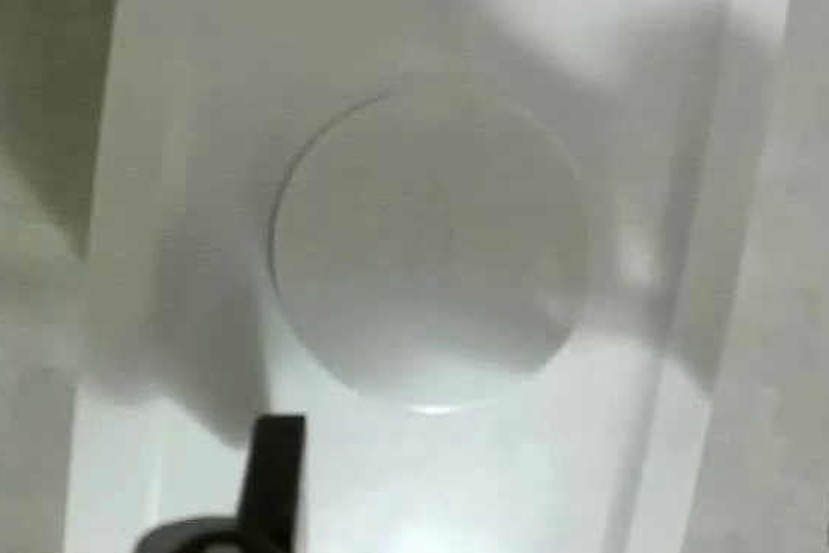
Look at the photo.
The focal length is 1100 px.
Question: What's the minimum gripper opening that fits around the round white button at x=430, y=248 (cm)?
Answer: 5.3 centimeters

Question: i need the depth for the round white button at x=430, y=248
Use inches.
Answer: 7.0 inches

